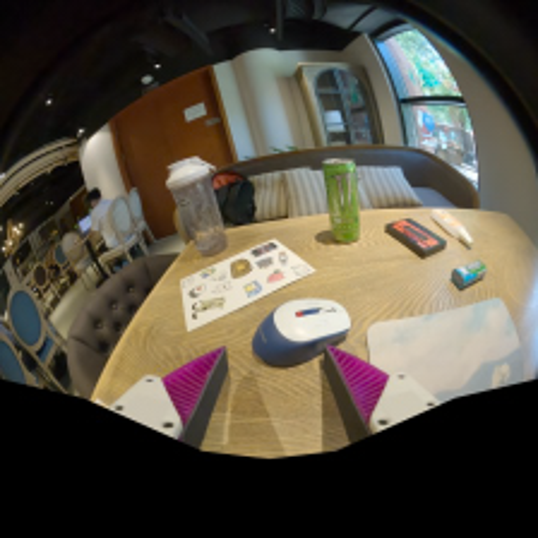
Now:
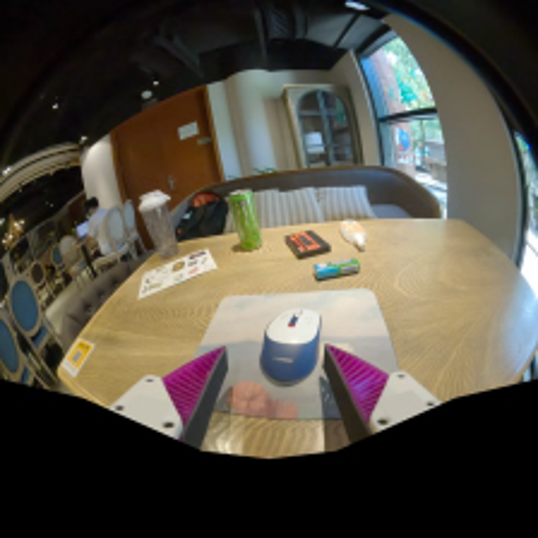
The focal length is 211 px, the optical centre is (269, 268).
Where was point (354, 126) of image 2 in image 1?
[373, 105]
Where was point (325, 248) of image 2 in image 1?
[442, 245]
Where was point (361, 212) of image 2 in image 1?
[407, 195]
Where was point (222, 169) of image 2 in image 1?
[234, 149]
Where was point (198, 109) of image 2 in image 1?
[204, 89]
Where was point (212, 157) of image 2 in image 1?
[223, 138]
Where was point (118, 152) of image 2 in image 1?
[119, 140]
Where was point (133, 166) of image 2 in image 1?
[136, 153]
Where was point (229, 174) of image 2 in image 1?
[242, 154]
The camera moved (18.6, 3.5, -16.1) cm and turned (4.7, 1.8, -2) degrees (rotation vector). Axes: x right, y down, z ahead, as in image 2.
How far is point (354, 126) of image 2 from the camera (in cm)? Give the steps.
Match in image 1: (373, 105)
Lens distortion: too large to triangulate
Estimated depth ≈ 204.0 cm
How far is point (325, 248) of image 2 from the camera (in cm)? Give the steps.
Match in image 1: (442, 245)
Lens distortion: too large to triangulate
Estimated depth ≈ 45.5 cm
